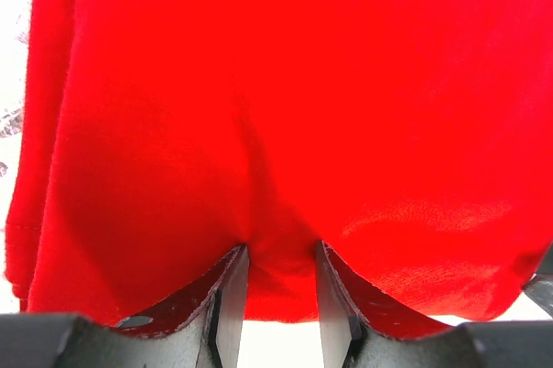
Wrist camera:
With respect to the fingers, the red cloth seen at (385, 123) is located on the right.
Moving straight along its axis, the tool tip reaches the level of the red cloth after 0.03 m.
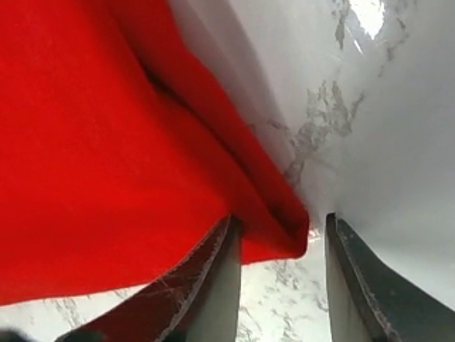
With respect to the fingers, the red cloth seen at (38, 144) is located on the left.
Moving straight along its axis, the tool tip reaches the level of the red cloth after 0.03 m.
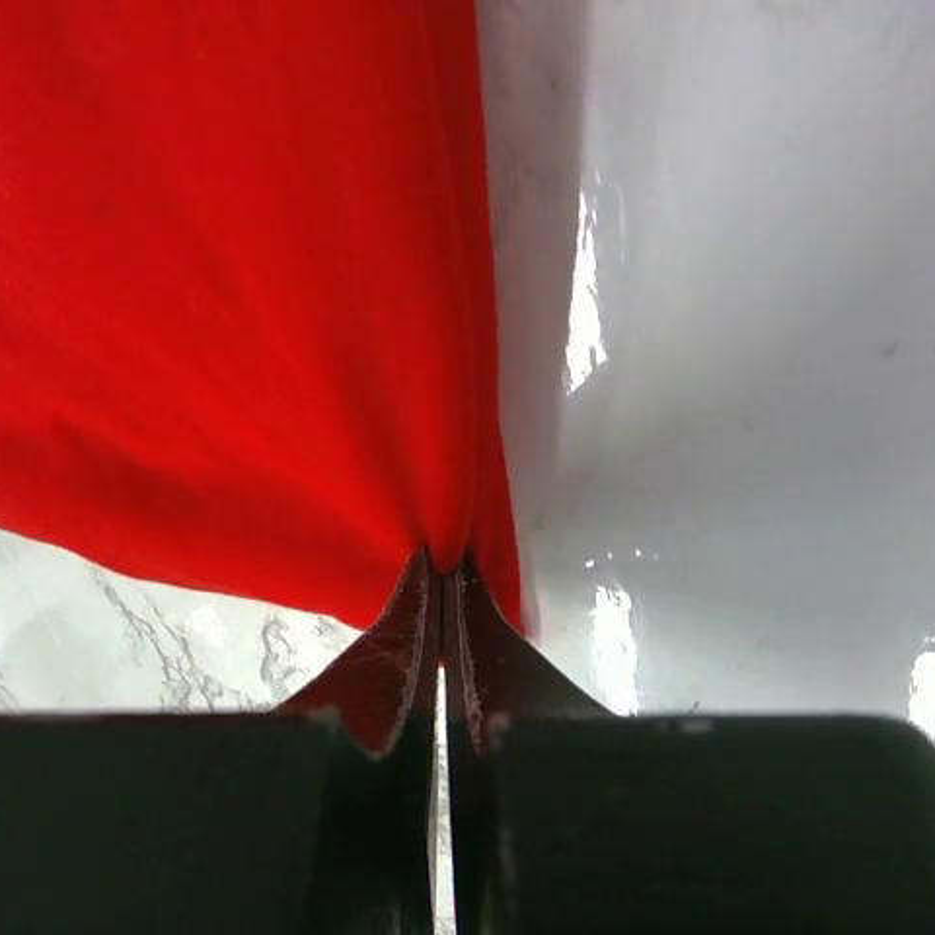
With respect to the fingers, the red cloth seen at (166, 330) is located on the left.
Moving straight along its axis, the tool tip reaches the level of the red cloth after 0.04 m.
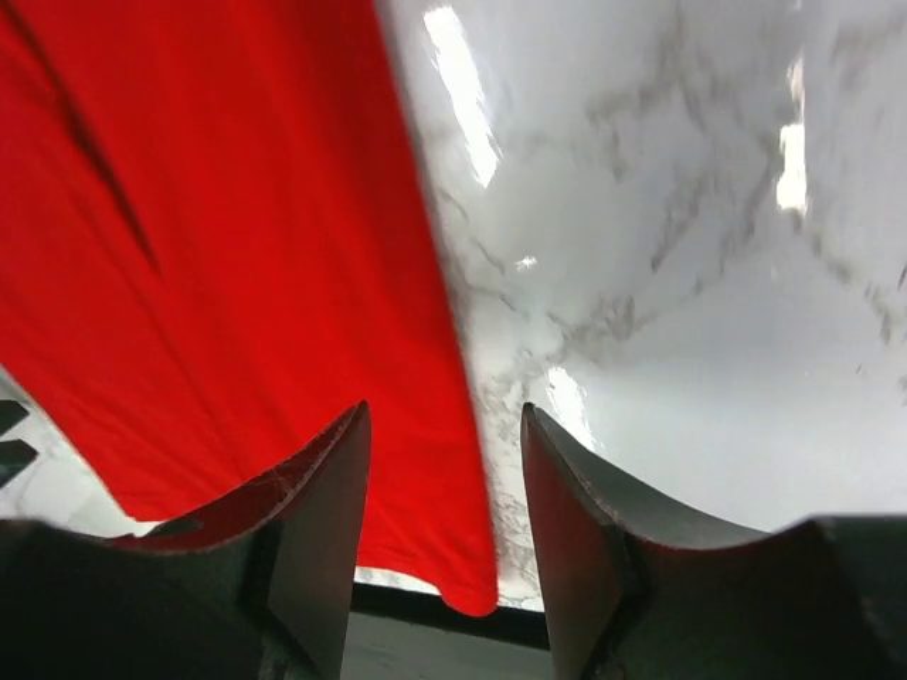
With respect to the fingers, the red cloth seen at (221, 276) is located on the left.
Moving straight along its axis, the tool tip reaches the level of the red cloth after 0.05 m.
